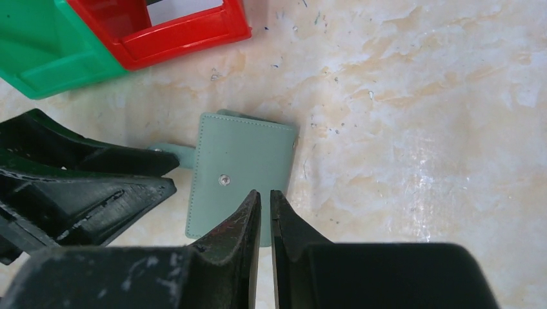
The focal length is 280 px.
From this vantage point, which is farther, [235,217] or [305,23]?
[305,23]

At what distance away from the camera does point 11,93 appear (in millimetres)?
330

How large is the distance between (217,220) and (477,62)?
23.2 cm

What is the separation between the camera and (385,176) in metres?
0.22

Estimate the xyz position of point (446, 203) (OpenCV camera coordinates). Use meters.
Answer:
(0.133, 0.036, 0.212)

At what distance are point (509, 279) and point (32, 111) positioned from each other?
390 millimetres

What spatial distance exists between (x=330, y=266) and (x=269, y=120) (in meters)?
0.22

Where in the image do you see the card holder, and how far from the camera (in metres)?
[238,151], 0.223 metres

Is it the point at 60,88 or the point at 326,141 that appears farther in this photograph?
the point at 60,88

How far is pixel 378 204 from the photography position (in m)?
0.23

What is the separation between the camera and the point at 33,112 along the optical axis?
0.22m

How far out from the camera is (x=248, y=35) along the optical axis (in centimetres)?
21.9

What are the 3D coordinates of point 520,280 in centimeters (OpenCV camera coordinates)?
(18.0, 9.1, 20.2)

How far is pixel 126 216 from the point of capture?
0.20 metres

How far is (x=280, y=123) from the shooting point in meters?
0.24

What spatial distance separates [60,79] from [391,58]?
0.978 feet

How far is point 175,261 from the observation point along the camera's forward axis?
0.115 feet

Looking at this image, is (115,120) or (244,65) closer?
(244,65)
